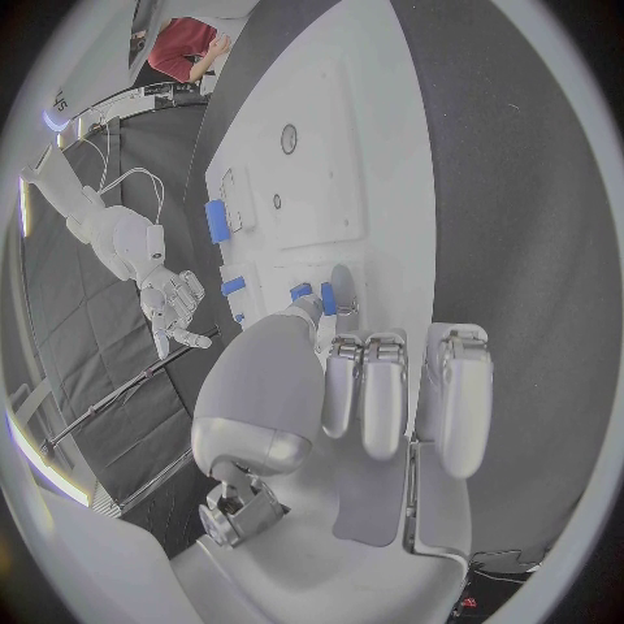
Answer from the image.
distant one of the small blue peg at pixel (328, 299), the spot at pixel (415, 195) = small blue peg at pixel (328, 299)
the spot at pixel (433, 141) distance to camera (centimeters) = 7.7
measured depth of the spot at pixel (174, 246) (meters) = 0.773
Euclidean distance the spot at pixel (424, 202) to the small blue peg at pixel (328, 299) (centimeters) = 9.8
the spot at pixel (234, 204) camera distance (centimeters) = 21.5
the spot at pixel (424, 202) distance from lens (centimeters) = 9.3
